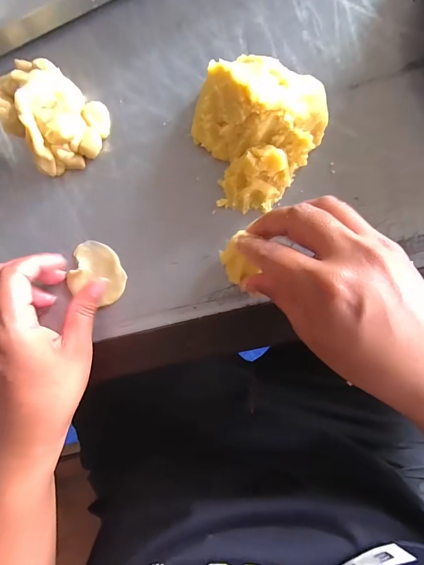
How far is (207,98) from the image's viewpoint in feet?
0.807

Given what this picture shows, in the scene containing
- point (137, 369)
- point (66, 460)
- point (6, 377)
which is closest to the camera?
point (6, 377)

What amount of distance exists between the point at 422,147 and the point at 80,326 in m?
0.314

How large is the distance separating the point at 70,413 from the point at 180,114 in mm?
259

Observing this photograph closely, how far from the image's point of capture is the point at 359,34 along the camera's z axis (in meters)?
0.258

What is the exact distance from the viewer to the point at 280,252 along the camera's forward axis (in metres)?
0.196

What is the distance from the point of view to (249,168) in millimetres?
249

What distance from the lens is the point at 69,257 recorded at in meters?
0.288

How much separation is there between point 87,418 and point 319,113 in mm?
435

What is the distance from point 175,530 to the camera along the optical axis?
0.785ft

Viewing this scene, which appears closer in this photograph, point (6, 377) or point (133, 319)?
point (6, 377)

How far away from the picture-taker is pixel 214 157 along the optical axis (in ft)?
0.894

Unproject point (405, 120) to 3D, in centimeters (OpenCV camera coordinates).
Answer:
(15.8, -13.3, 26.1)

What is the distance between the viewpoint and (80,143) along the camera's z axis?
10.71 inches

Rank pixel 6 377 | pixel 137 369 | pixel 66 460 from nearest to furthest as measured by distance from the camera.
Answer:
1. pixel 6 377
2. pixel 137 369
3. pixel 66 460

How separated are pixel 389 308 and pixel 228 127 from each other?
0.179m

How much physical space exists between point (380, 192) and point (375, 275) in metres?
0.126

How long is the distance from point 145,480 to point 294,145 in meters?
0.351

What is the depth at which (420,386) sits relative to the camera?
183mm

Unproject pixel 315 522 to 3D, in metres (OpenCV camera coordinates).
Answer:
(0.076, 0.177, 0.235)

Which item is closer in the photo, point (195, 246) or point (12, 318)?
point (12, 318)

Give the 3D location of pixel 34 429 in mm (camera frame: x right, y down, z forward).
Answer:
(-126, 104, 225)
